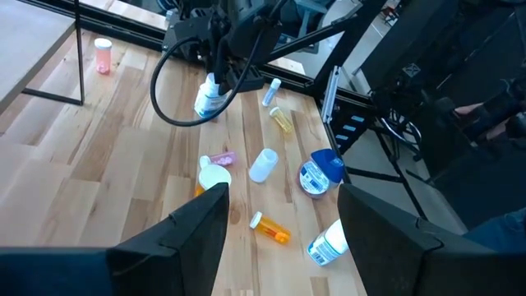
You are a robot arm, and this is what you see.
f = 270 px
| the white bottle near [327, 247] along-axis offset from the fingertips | 226 mm |
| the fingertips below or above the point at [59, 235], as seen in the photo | above |
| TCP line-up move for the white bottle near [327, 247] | 82 mm to the right / 215 mm down |
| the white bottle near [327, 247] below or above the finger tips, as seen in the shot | below |
